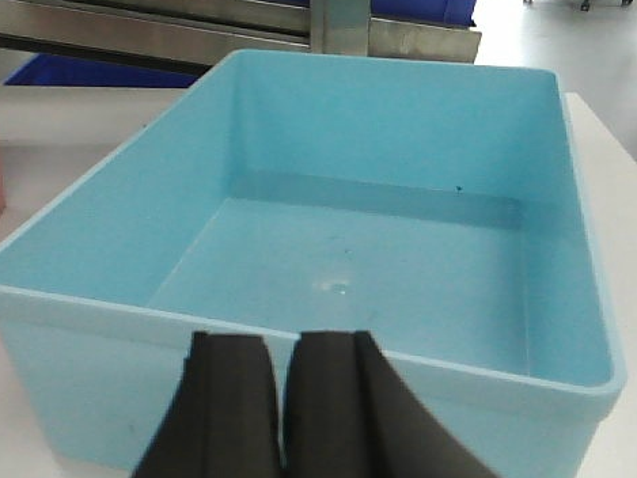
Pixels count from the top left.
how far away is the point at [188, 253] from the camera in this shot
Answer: I'd say 0.473 metres.
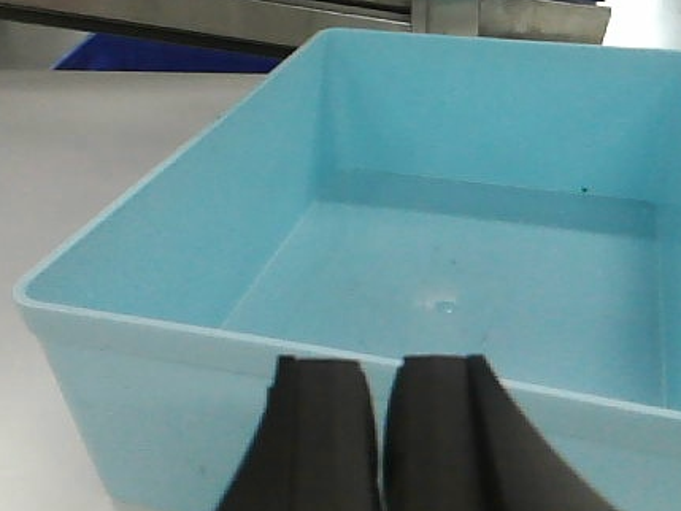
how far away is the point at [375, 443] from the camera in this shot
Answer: I'd say 0.092 metres.
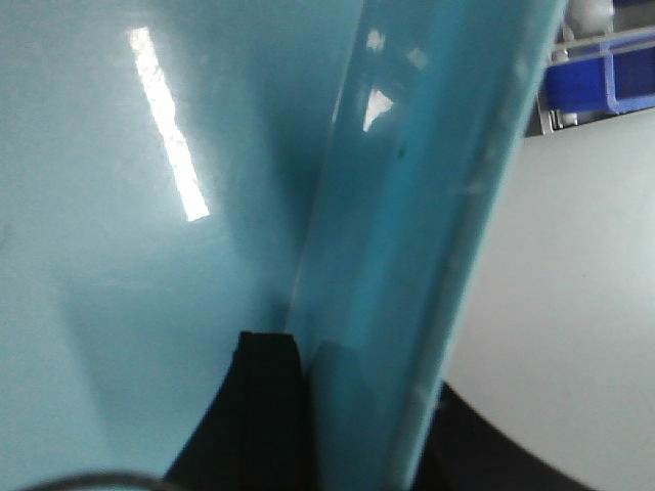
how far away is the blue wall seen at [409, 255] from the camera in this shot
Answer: I'd say 0.073 metres.
